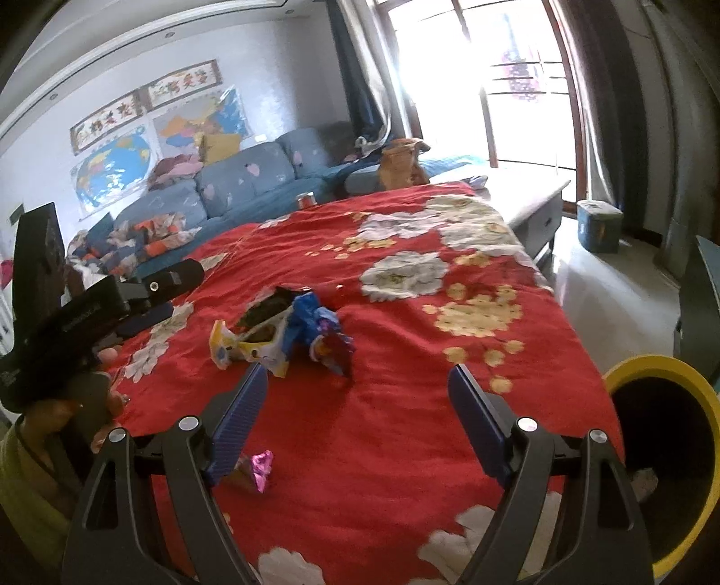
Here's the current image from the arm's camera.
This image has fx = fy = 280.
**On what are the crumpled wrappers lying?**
On the floral tablecloth.

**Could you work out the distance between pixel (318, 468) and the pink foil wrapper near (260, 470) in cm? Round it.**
~4 cm

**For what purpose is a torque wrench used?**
A torque wrench is used to tighten a fastener to a specified torque.

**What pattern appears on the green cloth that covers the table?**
The cloth is red, with flowers.

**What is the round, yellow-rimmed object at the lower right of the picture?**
A bin.

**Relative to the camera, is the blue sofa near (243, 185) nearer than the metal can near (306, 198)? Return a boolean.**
false

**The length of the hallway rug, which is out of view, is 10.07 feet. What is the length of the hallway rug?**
10.07 feet.

